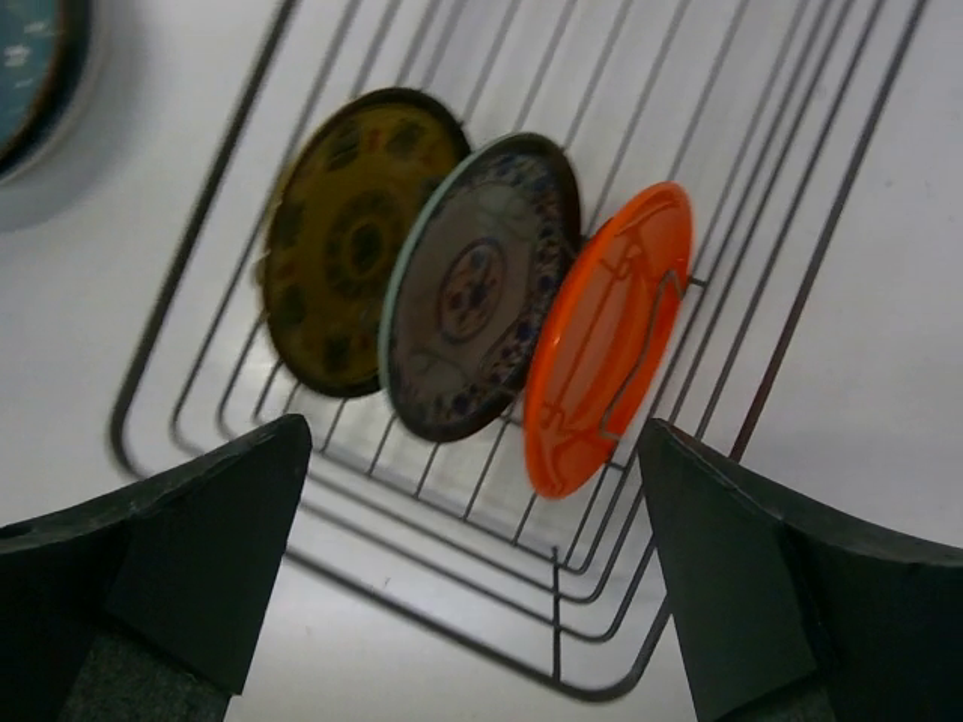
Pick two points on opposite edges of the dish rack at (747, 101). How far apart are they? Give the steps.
Physical size ≈ 36.3 cm
Edge pixels: (224, 134), (778, 361)
Size in pixels = √((778 - 224)² + (361 - 134)²) = 599 px
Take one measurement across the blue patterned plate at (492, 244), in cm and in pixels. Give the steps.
Physical size ≈ 14.2 cm
Edge pixels: (415, 433), (536, 135)
Size in pixels = √((536 - 415)² + (433 - 135)²) = 322 px
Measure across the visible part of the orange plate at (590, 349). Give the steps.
Physical size ≈ 13.6 cm
Edge pixels: (540, 492), (669, 183)
Size in pixels = √((669 - 540)² + (492 - 183)²) = 335 px
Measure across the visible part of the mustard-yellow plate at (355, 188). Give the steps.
Physical size ≈ 13.6 cm
Edge pixels: (296, 376), (405, 89)
Size in pixels = √((405 - 296)² + (376 - 89)²) = 307 px
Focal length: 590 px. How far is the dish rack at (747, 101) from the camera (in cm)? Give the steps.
Distance from the camera = focal length × physical size / size in pixels = 590 × 36.3 / 599 = 35.8 cm
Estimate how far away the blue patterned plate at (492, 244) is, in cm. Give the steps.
Distance from the camera = focal length × physical size / size in pixels = 590 × 14.2 / 322 = 26.0 cm
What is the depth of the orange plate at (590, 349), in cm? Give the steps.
Distance from the camera = focal length × physical size / size in pixels = 590 × 13.6 / 335 = 24.0 cm
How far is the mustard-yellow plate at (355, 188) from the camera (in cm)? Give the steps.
Distance from the camera = focal length × physical size / size in pixels = 590 × 13.6 / 307 = 26.1 cm
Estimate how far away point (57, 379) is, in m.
0.381
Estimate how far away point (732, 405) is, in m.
0.330
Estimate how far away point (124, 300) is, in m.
0.378
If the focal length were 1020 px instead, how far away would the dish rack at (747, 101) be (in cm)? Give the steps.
Distance from the camera = focal length × physical size / size in pixels = 1020 × 36.3 / 599 = 61.8 cm
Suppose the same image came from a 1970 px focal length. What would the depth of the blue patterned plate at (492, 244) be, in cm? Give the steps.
Distance from the camera = focal length × physical size / size in pixels = 1970 × 14.2 / 322 = 86.9 cm
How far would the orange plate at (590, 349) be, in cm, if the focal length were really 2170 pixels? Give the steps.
Distance from the camera = focal length × physical size / size in pixels = 2170 × 13.6 / 335 = 88.1 cm
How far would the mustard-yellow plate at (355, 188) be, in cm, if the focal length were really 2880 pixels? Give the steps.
Distance from the camera = focal length × physical size / size in pixels = 2880 × 13.6 / 307 = 127.6 cm
